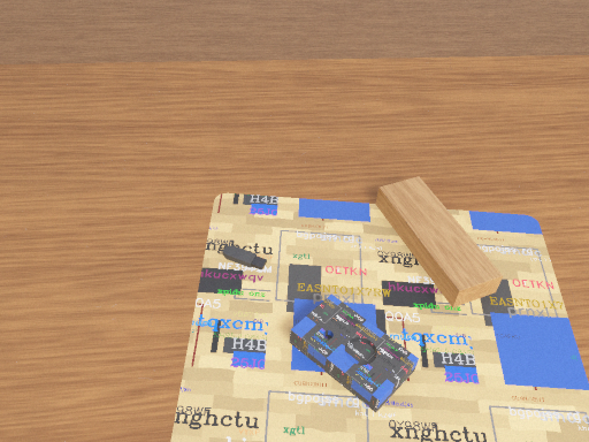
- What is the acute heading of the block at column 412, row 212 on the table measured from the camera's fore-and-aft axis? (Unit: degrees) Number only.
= 28
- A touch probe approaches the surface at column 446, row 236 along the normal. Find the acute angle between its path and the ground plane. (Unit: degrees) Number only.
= 90
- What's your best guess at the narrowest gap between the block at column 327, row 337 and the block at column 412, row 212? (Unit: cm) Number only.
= 8.6
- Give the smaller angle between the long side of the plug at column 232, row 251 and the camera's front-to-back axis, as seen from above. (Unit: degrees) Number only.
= 71
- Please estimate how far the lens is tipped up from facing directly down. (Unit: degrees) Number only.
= 44
